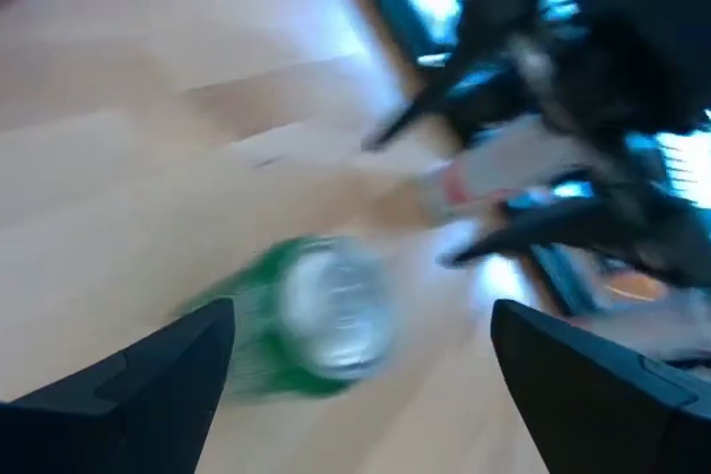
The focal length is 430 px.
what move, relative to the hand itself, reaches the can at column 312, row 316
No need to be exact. left 0.01 metres, down 0.02 metres, forward 0.04 metres
